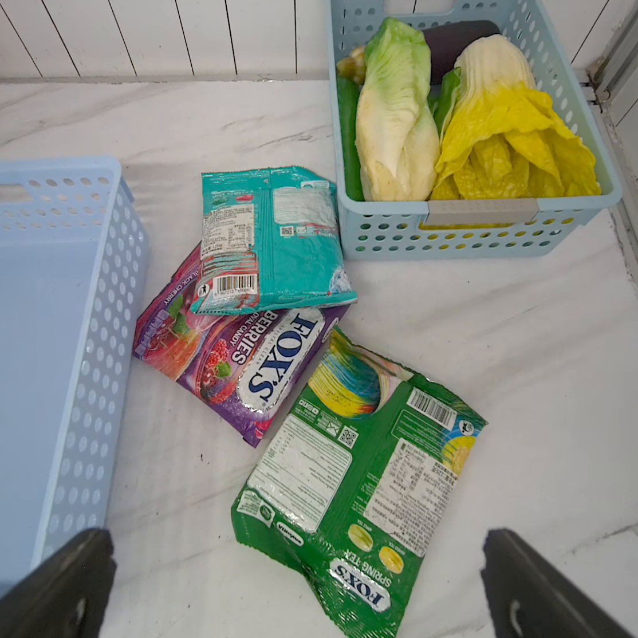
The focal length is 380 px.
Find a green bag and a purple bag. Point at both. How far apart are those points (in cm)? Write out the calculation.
Green bag: at (357, 486), depth ≈ 27.4 cm
Purple bag: at (239, 361), depth ≈ 30.9 cm
Offset across the image ≈ 12.1 cm
Depth offset = 30.9 - 27.4 = 3.5 cm
Distance = sqrt(offset across the image^2 + depth offset^2) = sqrt(12.1^2 + 3.5^2) = 12.6 cm
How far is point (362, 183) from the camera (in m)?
0.338
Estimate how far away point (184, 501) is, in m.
0.291
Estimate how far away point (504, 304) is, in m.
0.347
